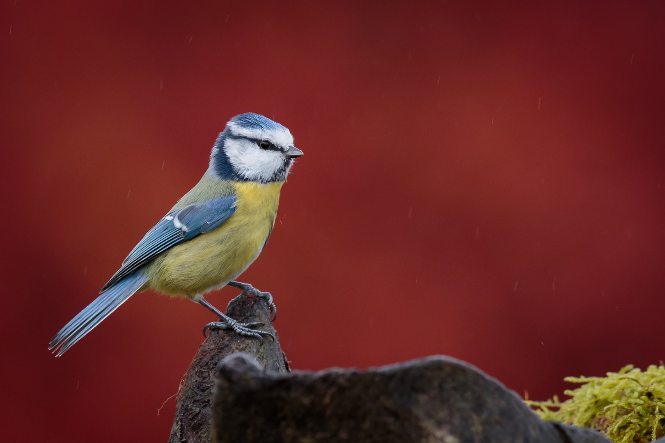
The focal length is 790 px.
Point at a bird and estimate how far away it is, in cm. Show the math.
Pixel: (206, 231)
Opposite edges: (58, 355), (292, 136)
Apparent size = sqrt((292 - 58)^2 + (355 - 136)^2) = 320 px
Actual size: about 11.0 cm
Depth = focal length * actual size / apparent size = 790 * 11.0 / 320 = 27.2 cm
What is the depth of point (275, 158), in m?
0.273
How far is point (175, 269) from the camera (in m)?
0.268
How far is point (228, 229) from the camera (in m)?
0.270
